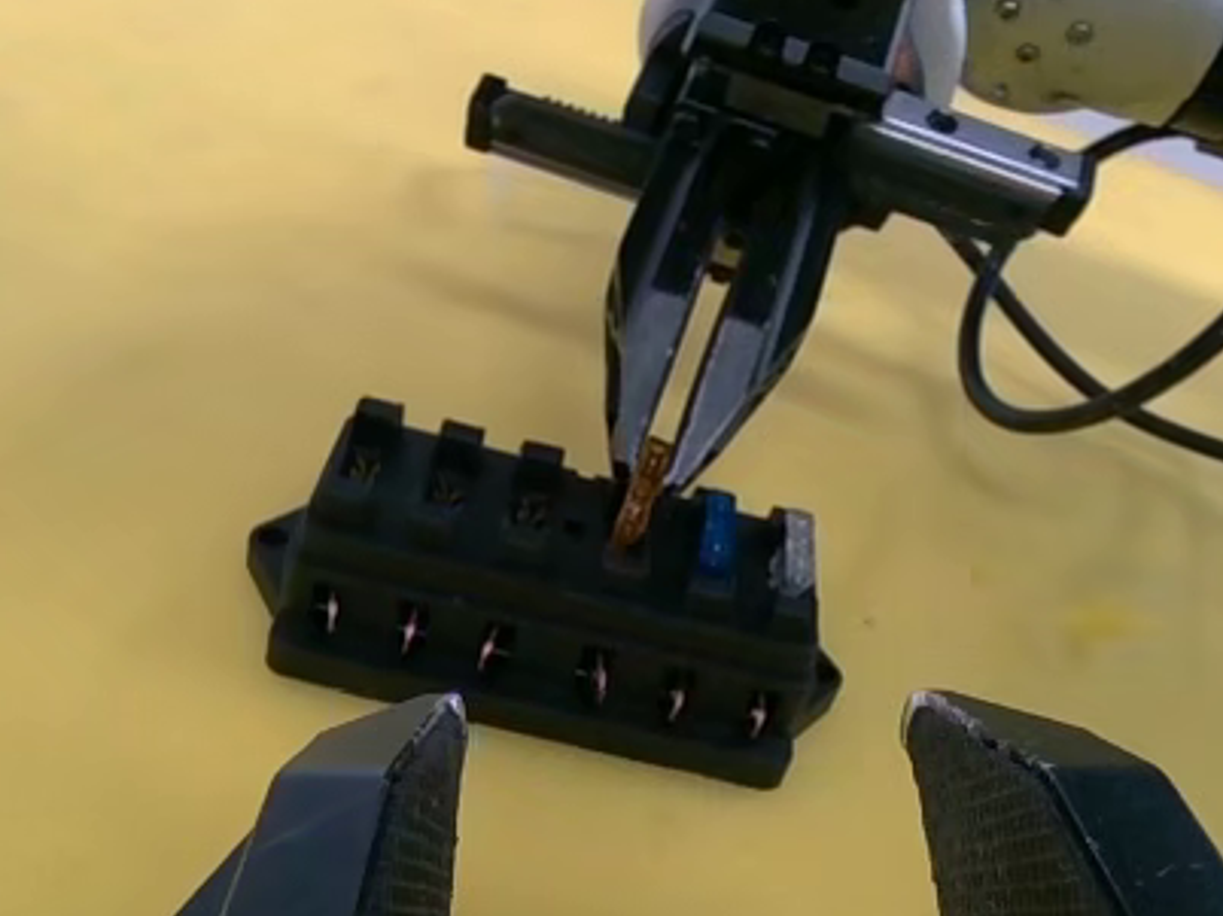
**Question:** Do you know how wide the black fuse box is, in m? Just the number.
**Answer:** 0.047

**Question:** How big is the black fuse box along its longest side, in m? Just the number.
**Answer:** 0.110

